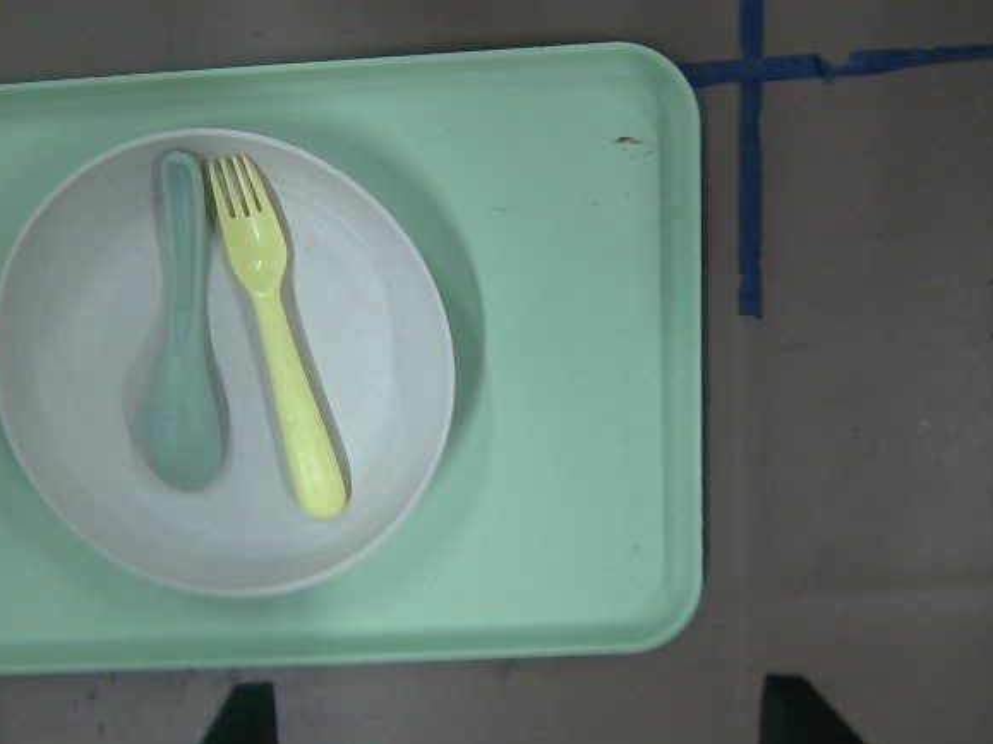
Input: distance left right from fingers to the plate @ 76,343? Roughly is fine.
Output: left: 18 centimeters
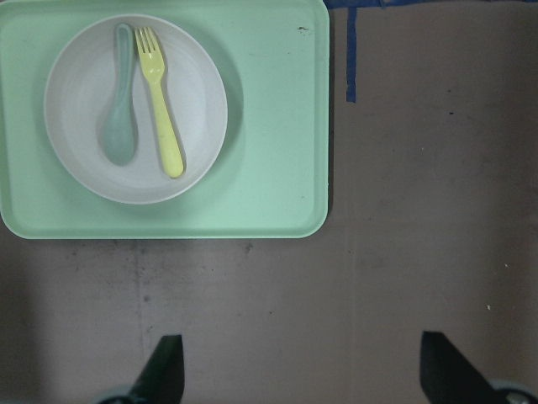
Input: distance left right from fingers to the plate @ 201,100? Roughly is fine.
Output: left: 9 centimeters
